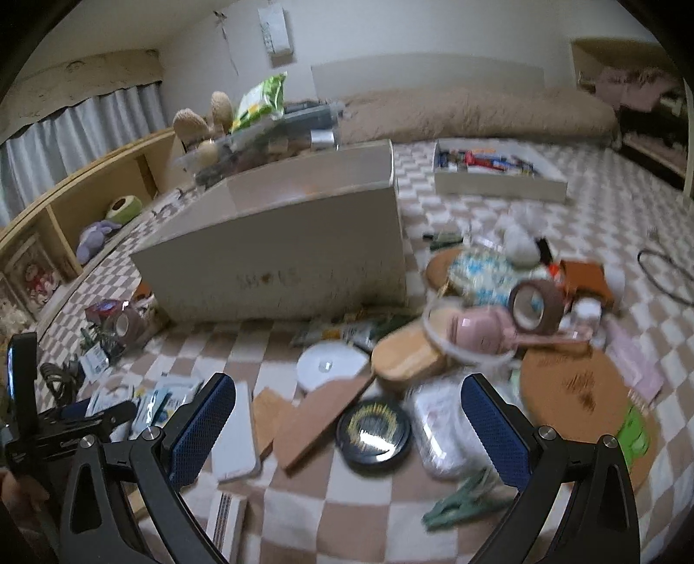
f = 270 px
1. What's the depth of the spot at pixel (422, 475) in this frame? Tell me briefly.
129 mm.
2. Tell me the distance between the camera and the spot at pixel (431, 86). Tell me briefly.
About 900 mm.
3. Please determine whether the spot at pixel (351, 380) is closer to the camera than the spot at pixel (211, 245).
Yes
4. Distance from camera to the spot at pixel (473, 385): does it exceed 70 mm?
Yes
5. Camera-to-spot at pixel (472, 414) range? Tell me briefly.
The spot at pixel (472, 414) sits about 97 mm away.
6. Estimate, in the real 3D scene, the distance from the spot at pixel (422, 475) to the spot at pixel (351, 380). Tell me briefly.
Roughly 80 mm in a straight line.
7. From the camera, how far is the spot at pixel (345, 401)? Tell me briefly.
It's roughly 166 mm from the lens.
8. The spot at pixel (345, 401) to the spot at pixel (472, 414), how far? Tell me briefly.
Somewhere around 90 mm.
